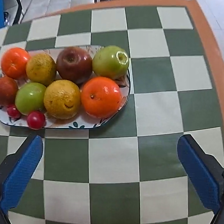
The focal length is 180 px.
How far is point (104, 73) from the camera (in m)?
0.273
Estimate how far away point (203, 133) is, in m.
0.271
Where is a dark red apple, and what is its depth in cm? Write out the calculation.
Position in the image: (74, 64)
Edges: (56, 65), (92, 65)
Size in the image = 92 - 56 = 36 px
Real size ~ 5.9 cm
Distance = focal length * real size / size in the image = 180 * 5.9 / 36 = 29.5 cm
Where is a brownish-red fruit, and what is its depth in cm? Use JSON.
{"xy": [5, 90], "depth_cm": 27.6}
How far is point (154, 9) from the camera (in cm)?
39.8
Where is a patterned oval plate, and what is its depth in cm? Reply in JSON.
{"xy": [125, 97], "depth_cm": 28.3}
